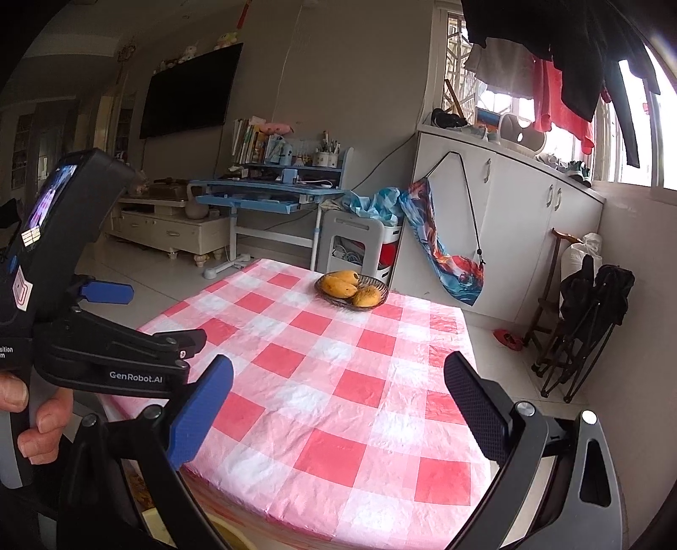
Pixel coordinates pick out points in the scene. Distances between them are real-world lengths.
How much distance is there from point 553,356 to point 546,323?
0.876ft

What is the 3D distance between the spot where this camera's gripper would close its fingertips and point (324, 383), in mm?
200

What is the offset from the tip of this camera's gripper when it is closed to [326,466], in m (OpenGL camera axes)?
(-0.012, -0.134, -0.071)

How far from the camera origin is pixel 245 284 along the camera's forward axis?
0.516 metres

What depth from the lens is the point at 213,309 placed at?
16.24 inches

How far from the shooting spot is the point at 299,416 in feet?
0.833

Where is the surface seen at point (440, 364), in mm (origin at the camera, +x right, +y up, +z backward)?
(157, -125, -367)

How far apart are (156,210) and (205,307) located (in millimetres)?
1747

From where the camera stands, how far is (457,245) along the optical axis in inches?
48.63

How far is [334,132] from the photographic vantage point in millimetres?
1415

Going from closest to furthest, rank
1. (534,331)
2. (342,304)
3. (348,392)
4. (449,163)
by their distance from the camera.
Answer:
(348,392) → (342,304) → (449,163) → (534,331)

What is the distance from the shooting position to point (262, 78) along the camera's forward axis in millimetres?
1363

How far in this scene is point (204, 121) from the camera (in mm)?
1528

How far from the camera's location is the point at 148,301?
3.672 ft

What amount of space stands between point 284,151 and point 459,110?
1196 millimetres

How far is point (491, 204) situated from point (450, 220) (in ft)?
0.791

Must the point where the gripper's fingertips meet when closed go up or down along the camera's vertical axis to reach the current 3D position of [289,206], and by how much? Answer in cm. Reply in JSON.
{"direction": "up", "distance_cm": 37.2}

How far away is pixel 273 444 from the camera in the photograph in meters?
0.214

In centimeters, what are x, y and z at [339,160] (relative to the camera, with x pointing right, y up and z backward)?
(0.3, 73.2, -142.5)

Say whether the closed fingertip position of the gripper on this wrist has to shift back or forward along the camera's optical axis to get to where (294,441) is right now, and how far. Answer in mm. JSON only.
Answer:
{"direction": "forward", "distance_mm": 93}

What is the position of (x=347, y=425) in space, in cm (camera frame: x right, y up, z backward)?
(1.0, -15.3, -25.2)

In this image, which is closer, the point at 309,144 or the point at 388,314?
the point at 388,314

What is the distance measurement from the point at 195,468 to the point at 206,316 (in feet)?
0.881

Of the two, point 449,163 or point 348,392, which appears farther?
point 449,163

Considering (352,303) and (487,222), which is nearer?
(352,303)

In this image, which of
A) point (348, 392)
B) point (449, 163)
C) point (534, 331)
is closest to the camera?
point (348, 392)

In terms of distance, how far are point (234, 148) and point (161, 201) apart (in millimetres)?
691
